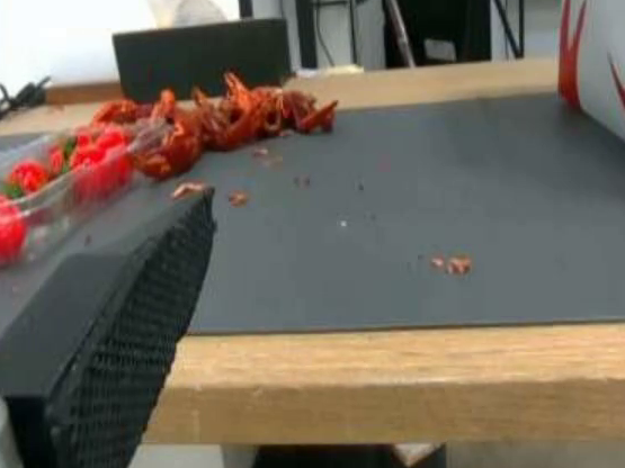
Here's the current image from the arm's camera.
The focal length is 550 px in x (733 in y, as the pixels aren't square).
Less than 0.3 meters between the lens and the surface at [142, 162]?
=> no
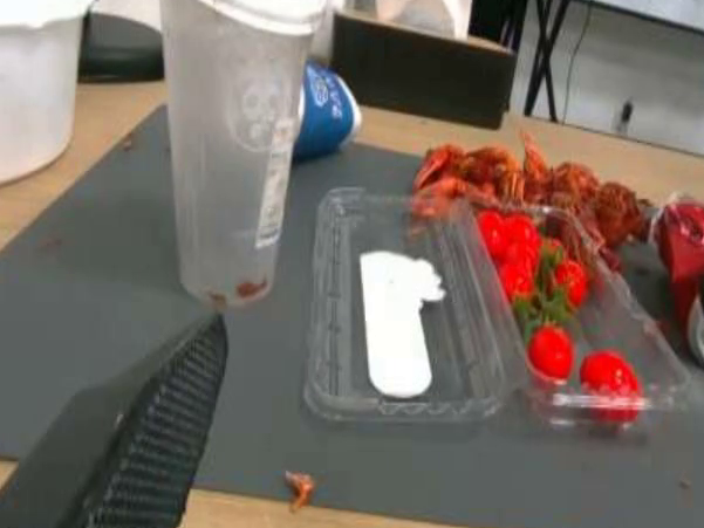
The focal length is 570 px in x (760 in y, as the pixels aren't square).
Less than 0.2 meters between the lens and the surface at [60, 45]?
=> no
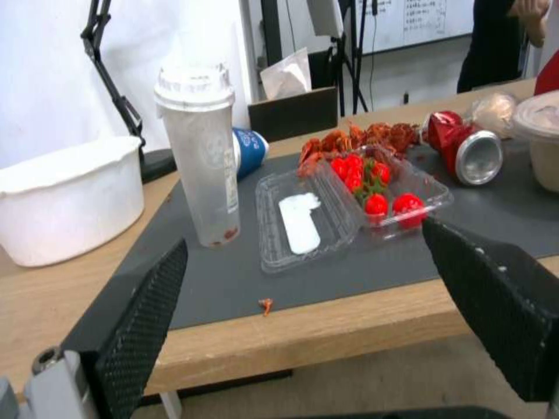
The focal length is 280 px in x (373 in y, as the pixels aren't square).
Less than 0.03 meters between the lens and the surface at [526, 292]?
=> no
